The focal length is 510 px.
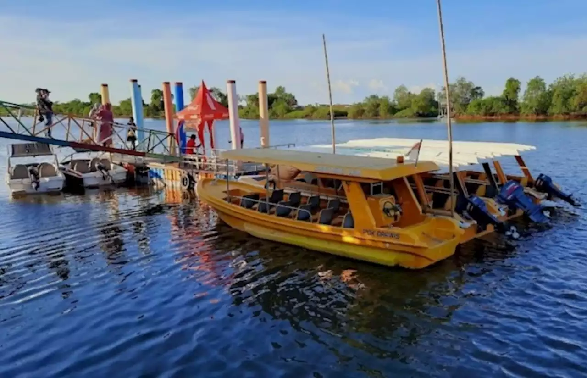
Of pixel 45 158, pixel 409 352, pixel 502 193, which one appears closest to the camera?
pixel 409 352

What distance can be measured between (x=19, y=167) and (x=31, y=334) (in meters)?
19.0

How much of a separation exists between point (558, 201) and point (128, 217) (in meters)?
15.3

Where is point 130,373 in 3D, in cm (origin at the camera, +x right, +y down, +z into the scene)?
(-255, 288, 804)

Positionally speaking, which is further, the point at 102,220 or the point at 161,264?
the point at 102,220

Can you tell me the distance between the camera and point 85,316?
401 inches

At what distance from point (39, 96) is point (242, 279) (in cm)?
1604

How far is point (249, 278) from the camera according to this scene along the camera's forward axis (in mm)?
12055

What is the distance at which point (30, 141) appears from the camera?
19828 mm

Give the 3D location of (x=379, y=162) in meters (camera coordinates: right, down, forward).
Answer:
(2.22, -0.68, 13.34)

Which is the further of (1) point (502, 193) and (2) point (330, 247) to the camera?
(1) point (502, 193)

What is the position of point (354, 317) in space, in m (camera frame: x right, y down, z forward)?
(1.16, 2.45, 9.84)

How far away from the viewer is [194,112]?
24703 mm

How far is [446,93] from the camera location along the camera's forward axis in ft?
42.6

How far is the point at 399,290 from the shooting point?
1103 centimetres

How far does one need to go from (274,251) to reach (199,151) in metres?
14.3

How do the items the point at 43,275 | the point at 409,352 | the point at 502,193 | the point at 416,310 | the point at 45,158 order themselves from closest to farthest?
the point at 409,352, the point at 416,310, the point at 43,275, the point at 502,193, the point at 45,158

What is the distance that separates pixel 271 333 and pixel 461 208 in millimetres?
7782

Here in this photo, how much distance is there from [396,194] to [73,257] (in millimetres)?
8956

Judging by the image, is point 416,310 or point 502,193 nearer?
point 416,310

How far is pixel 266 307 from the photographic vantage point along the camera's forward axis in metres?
10.4

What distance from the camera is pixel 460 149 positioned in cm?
1789

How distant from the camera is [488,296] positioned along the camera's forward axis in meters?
10.6
